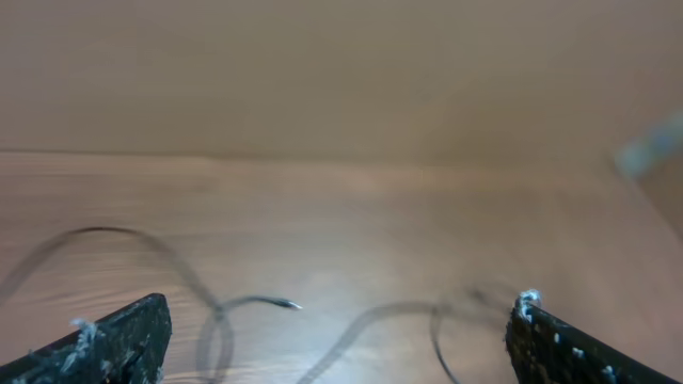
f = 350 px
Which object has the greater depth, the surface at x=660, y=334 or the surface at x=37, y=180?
The surface at x=660, y=334
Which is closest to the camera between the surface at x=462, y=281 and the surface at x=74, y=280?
The surface at x=74, y=280
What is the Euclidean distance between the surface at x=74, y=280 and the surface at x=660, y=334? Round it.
1.07 m
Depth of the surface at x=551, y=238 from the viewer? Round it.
0.78 m
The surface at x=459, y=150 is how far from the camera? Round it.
0.76 m
